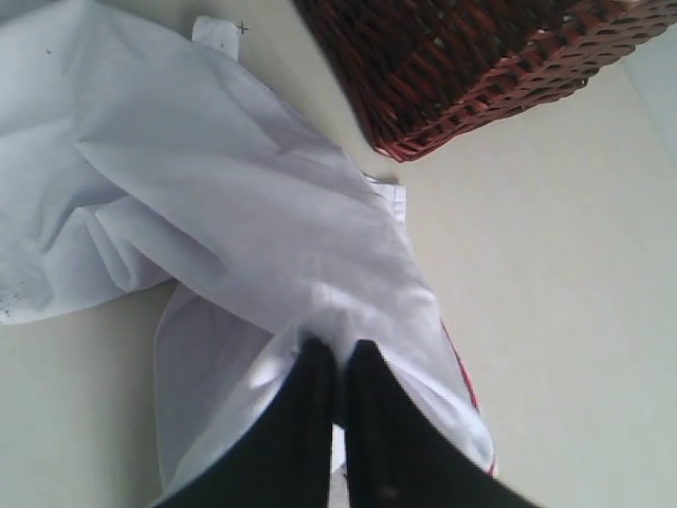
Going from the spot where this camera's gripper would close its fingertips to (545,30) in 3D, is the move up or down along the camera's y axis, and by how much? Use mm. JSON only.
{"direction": "up", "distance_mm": 131}

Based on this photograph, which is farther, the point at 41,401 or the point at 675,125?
the point at 675,125

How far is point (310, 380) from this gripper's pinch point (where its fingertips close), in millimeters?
27

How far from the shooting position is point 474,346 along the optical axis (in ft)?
1.314

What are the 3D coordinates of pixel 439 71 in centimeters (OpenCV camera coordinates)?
(6.2, -9.8, 31.4)

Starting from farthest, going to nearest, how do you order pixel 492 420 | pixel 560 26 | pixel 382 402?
pixel 492 420
pixel 560 26
pixel 382 402

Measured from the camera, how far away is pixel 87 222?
295 mm

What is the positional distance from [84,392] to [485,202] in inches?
12.89

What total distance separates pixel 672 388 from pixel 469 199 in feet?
0.804

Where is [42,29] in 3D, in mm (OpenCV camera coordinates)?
(-173, -122, 311)

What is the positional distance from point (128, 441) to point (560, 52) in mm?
314

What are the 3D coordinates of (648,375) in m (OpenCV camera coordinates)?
(0.269, 0.120, 0.453)

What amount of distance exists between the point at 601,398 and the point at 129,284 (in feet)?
1.223

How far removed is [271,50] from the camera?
16.02 inches

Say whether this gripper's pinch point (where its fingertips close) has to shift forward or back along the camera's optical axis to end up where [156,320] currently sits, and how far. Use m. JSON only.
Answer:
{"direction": "forward", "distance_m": 0.205}

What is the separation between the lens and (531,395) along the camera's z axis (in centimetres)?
40.7

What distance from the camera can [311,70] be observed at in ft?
1.364

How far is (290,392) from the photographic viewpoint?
0.092 m

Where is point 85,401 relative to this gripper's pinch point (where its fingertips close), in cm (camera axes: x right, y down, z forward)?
(-14.5, 6.1, 18.0)

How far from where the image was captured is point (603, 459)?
41.3cm

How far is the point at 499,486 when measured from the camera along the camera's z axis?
0.066 meters

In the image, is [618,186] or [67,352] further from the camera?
[618,186]

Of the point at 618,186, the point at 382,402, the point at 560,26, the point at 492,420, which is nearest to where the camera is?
the point at 382,402

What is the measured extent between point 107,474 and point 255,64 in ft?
0.955

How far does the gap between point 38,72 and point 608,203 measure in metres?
0.473

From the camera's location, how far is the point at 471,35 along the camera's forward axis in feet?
0.928

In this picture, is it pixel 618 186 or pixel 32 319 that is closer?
pixel 32 319
